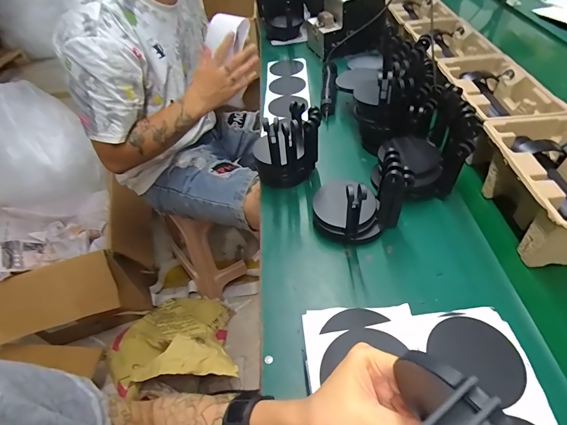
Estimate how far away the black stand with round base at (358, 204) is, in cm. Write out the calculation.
Opposite edges: (315, 228), (413, 174)
Real span across the view ≈ 17.4 cm
Apparent span = √((413 - 315)² + (228 - 174)²) = 112 px
Focal length ≈ 330 px
Depth = focal length × real span / apparent span = 330 × 17.4 / 112 = 51.3 cm
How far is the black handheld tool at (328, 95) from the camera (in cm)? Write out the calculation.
Opposite edges: (330, 61), (326, 122)
Real span across the view ≈ 15.4 cm
Apparent span = √((330 - 326)² + (122 - 61)²) = 61 px
Depth = focal length × real span / apparent span = 330 × 15.4 / 61 = 83.3 cm
